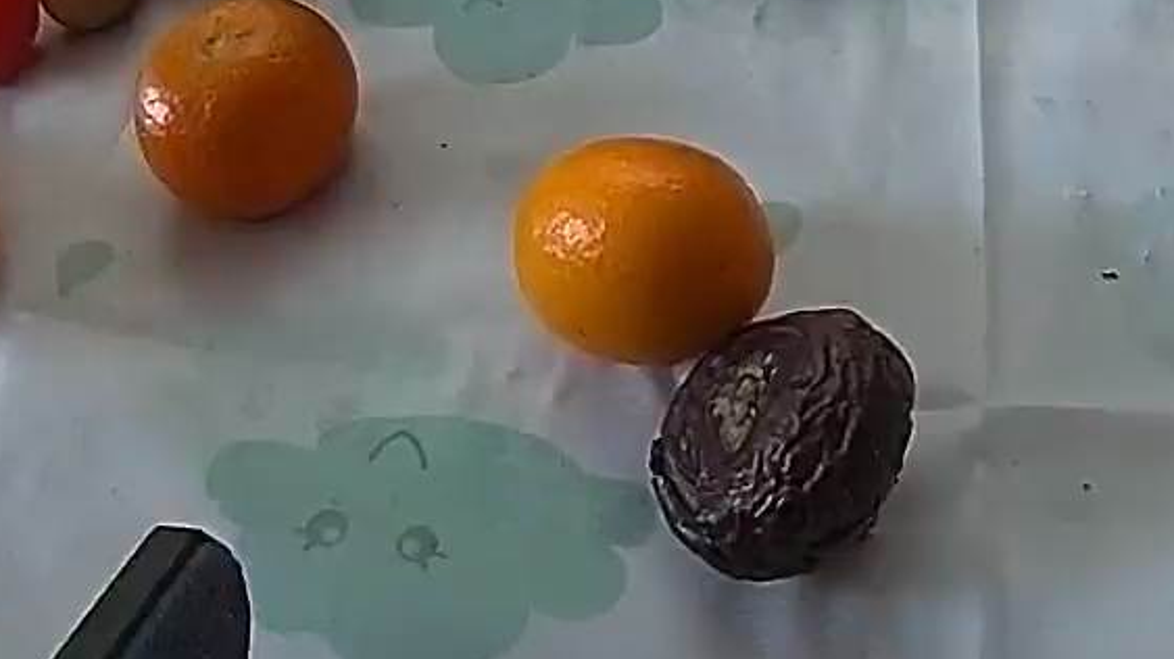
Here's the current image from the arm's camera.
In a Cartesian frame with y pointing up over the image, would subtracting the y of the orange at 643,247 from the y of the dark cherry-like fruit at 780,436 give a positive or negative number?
Negative
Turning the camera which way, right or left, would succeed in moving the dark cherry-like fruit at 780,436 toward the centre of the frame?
Right
